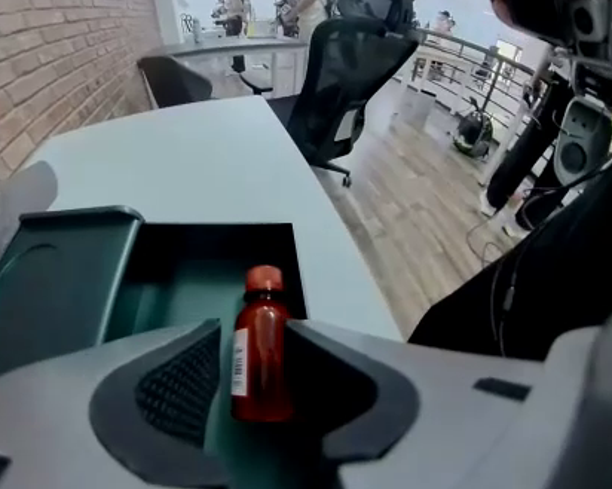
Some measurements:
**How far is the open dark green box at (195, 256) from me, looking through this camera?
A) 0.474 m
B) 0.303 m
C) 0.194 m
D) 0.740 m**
C

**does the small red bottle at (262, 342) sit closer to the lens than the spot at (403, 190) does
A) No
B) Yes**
B

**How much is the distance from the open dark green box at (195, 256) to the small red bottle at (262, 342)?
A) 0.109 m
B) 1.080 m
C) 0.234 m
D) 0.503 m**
A

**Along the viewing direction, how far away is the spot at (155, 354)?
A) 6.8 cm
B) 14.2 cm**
A

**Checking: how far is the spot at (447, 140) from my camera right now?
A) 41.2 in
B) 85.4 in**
B

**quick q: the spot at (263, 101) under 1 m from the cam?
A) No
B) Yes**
B

